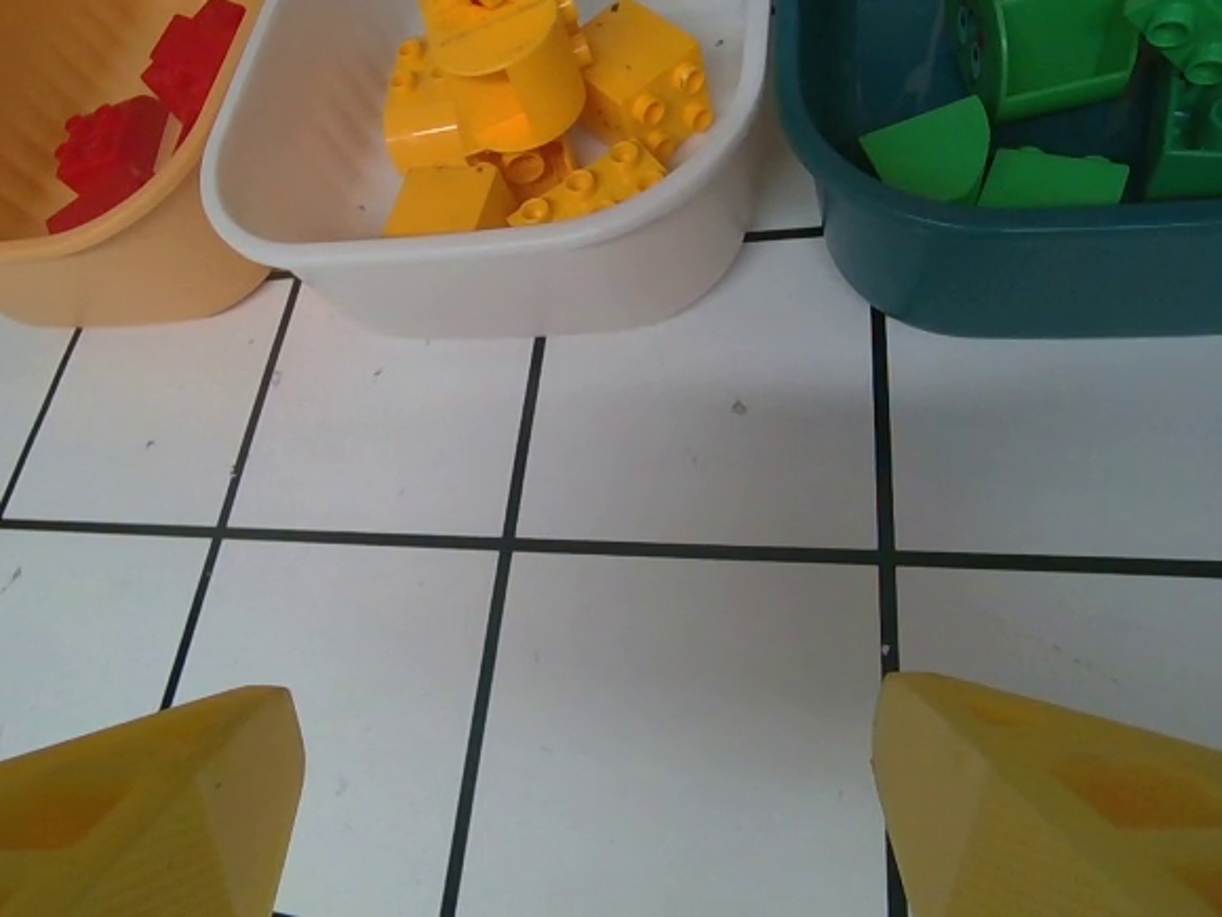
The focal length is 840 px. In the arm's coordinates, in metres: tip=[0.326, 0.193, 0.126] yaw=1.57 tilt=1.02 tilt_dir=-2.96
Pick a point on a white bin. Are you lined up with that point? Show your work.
White bin: at (312, 180)
Where the gripper would land, going straight down: (729, 816)
Gap right in the image ≈ -0.113 m
Gap up in the image ≈ 0.198 m
Image right, in the arm's axes = (cos(yaw), sin(yaw)) = (cos(1.57), sin(1.57)) = (0.001, 1.000)
Image up, in the arm's axes = (-sin(yaw), cos(yaw)) = (-1.000, 0.001)
Move = gap right · image right + gap up · image up = -0.113 · (0.001, 1.000) + 0.198 · (-1.000, 0.001) = (-0.198, -0.113) m
Target = tip + move = (0.326, 0.193) + (-0.198, -0.113) = (0.128, 0.080) m
Length of the move = √((-0.198)² + (-0.113)²) = 0.228 m
Lined up (within 0.02 m)? 0.228 ≥ 0.02, so no
